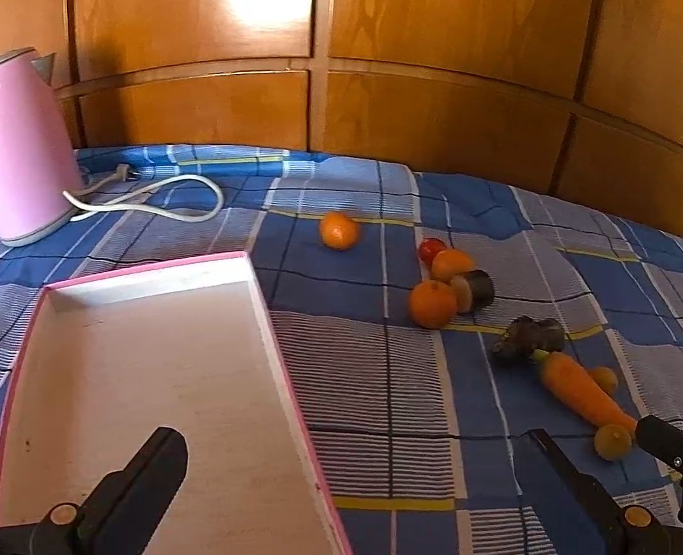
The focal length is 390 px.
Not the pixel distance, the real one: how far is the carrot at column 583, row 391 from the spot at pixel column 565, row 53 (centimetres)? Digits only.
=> 47.8
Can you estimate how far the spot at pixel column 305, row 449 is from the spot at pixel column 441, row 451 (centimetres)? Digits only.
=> 8.6
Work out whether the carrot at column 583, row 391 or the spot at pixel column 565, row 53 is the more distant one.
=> spot at pixel column 565, row 53
